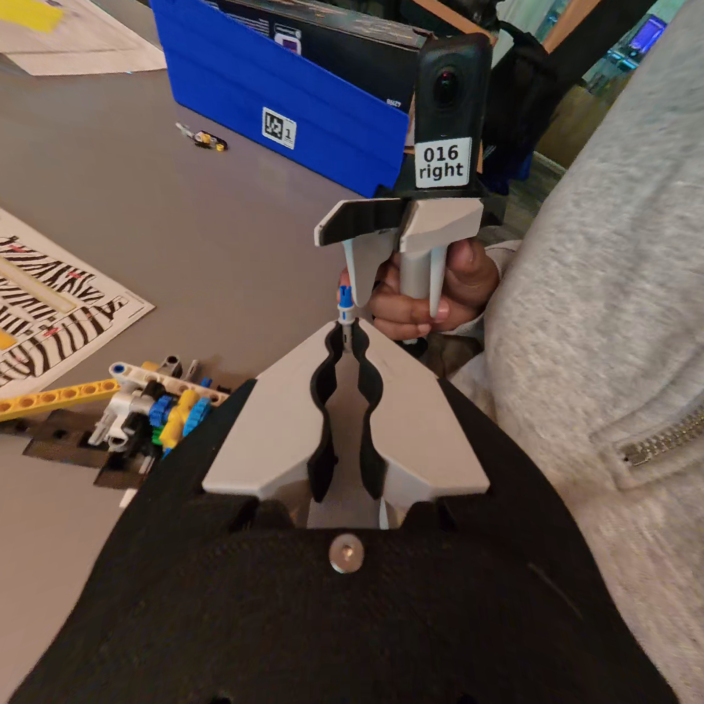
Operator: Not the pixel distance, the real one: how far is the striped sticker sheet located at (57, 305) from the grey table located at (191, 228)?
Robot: 11.9 cm.
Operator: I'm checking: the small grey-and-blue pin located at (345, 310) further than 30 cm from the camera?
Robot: Nope.
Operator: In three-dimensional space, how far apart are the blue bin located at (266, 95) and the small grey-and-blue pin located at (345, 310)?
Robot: 34.2 cm.
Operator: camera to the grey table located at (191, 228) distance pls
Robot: 26.8 cm.
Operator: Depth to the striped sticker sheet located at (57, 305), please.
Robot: 19.6 cm.
